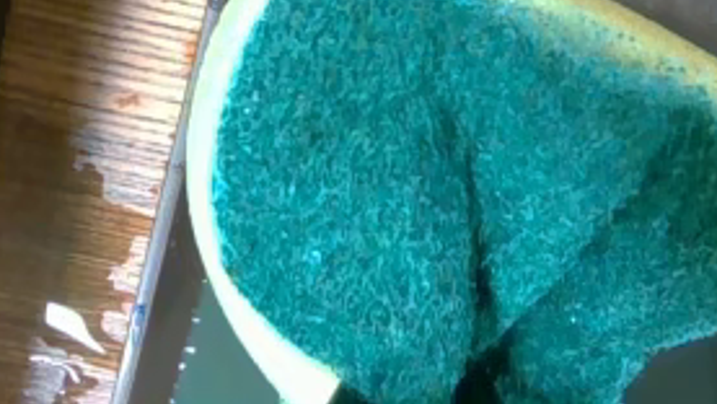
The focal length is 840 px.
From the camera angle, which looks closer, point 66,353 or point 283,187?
point 283,187

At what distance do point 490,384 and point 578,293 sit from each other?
0.048ft

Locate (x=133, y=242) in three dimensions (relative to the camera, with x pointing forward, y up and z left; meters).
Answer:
(0.218, -0.009, 0.056)

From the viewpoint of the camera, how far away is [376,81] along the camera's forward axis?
0.089 m

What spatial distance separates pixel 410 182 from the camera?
0.295 ft

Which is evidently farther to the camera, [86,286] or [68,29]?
[86,286]

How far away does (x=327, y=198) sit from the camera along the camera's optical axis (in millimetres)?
90

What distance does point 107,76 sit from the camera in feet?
0.664

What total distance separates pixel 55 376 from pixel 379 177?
17.2 cm

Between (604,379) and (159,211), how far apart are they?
13.9 cm

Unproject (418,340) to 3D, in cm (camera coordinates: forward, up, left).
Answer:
(8.9, -1.4, -0.6)

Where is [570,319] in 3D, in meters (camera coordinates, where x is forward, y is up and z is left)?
(0.091, -0.013, -0.023)

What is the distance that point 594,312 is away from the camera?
0.091 meters

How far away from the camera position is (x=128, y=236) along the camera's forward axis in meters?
0.217

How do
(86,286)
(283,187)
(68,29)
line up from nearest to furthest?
(283,187) → (68,29) → (86,286)

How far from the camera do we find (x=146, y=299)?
21.4 centimetres

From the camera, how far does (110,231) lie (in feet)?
0.712

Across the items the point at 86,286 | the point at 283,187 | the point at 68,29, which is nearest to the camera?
the point at 283,187

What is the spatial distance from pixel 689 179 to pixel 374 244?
0.116 ft

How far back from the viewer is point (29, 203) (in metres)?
0.215

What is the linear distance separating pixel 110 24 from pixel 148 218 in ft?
0.160
